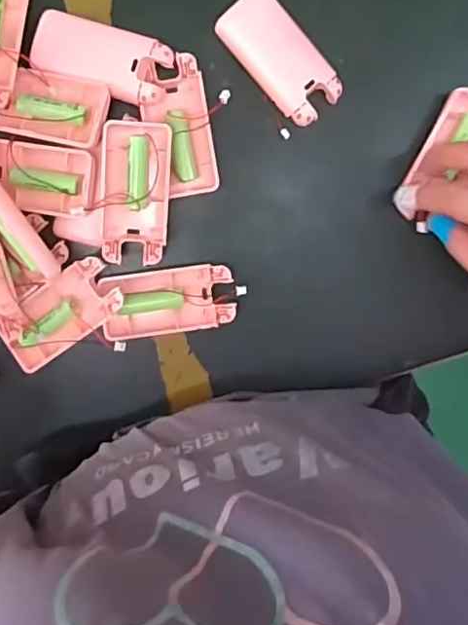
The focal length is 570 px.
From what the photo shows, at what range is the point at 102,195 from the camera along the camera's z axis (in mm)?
376

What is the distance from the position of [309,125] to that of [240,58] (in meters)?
0.067

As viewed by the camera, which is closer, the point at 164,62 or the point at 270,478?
the point at 270,478

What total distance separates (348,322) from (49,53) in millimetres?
287

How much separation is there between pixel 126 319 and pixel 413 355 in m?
0.213

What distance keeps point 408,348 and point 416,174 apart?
127mm

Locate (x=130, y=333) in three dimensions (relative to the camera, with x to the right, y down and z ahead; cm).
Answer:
(-7.4, 1.4, 41.1)

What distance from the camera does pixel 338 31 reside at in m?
0.385

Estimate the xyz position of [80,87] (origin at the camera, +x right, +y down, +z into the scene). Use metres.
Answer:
(-0.104, -0.153, 0.370)

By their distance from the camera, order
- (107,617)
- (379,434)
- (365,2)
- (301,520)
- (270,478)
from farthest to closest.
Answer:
1. (365,2)
2. (379,434)
3. (270,478)
4. (301,520)
5. (107,617)

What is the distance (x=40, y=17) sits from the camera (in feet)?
1.197

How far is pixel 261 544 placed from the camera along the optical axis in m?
0.276

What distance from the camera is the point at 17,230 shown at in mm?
359

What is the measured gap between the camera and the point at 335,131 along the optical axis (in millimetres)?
396

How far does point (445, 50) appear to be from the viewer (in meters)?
0.399

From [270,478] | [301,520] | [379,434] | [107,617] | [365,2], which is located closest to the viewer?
[107,617]

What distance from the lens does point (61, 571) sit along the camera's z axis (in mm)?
260

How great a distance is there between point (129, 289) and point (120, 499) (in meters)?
0.145

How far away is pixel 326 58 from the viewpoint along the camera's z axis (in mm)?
386

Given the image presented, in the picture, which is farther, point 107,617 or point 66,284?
point 66,284

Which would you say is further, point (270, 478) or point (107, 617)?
point (270, 478)

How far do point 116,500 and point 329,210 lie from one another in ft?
0.788

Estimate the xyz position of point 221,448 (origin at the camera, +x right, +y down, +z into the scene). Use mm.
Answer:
(-8, 77, 340)
